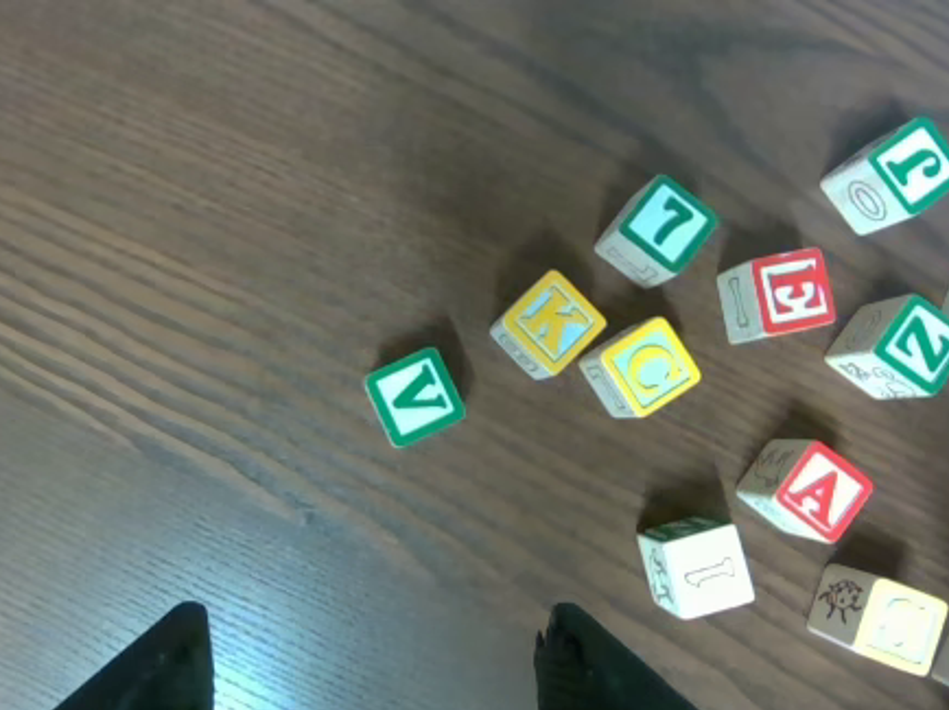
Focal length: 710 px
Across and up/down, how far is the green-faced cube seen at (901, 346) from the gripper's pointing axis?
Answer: To center the green-faced cube seen at (901, 346) on the tool axis, the gripper moves 20.6 cm right and 3.1 cm down.
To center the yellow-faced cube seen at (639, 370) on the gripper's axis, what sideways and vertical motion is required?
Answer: To line the gripper up with the yellow-faced cube seen at (639, 370) in its own frame, it should move 10.3 cm right and 3.9 cm down.
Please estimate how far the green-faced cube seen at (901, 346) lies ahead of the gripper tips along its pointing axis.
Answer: Approx. 18.2 cm.
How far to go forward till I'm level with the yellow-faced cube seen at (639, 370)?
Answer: 17.6 cm forward.
